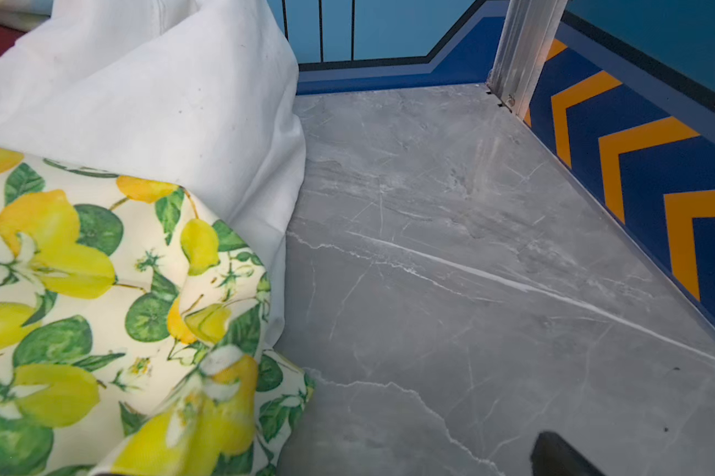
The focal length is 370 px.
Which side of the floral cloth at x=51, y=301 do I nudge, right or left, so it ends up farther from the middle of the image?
Right
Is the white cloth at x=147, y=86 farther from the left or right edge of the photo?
Right
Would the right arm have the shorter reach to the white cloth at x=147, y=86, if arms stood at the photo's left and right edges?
No
